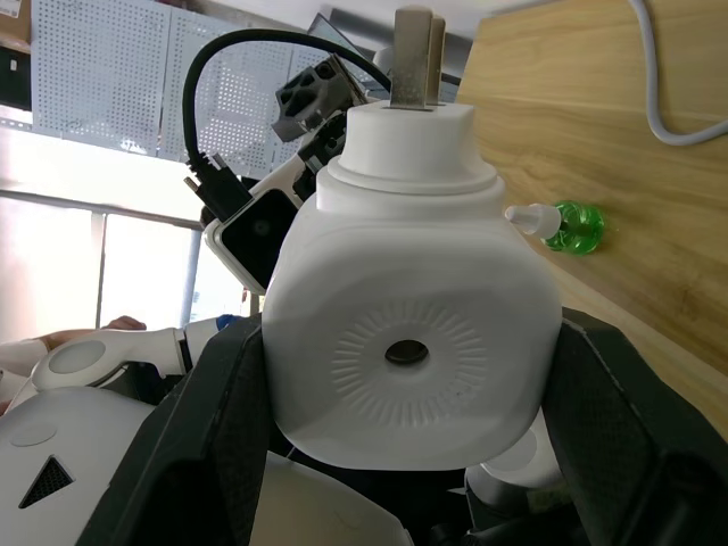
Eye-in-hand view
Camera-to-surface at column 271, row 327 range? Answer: approx. 0.081 m
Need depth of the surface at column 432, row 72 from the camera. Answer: approx. 0.083 m
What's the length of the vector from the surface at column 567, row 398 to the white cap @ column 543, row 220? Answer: approx. 0.327 m
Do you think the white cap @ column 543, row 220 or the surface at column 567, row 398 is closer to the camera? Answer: the surface at column 567, row 398
